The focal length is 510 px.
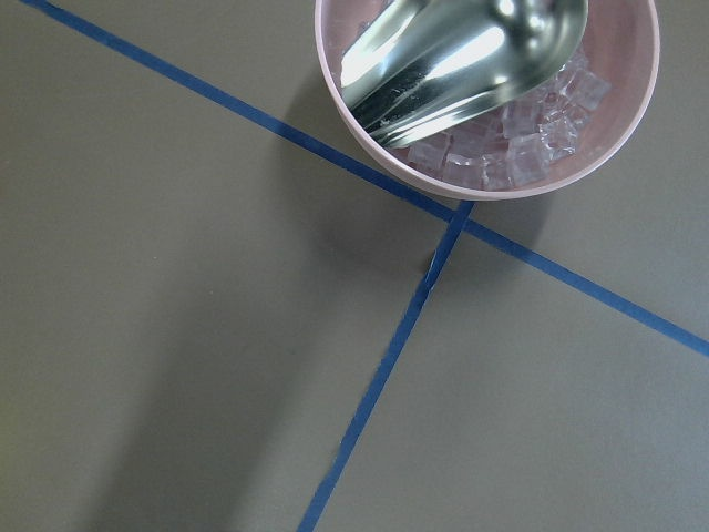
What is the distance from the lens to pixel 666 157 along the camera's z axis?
386 millimetres

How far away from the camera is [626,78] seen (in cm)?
31.0

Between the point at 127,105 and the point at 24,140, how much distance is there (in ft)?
0.245

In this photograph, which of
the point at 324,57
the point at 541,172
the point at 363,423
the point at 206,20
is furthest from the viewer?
the point at 206,20

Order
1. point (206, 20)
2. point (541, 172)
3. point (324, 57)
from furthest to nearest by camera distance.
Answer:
point (206, 20) > point (541, 172) > point (324, 57)

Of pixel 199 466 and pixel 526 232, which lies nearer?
pixel 199 466

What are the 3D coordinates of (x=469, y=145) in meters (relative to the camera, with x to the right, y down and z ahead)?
(0.071, -0.074, 0.322)

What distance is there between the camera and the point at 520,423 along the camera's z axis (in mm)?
358

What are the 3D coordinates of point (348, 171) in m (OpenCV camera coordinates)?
(-0.005, -0.067, 0.370)

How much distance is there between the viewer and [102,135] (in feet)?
1.187

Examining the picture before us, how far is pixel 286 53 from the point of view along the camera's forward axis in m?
0.377

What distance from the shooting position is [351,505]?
1.132ft

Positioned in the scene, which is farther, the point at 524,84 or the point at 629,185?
the point at 629,185

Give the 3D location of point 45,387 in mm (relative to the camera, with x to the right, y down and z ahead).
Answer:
(-207, 82, 341)

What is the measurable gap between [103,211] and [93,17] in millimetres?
144

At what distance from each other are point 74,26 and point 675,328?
488 mm

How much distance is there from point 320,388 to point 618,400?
0.212m

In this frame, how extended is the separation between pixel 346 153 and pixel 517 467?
0.252 meters

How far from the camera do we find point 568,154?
325 millimetres

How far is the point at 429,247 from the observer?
368 mm

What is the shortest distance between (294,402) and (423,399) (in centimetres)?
9.0

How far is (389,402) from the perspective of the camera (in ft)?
1.162

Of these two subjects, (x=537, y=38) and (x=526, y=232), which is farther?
(x=526, y=232)
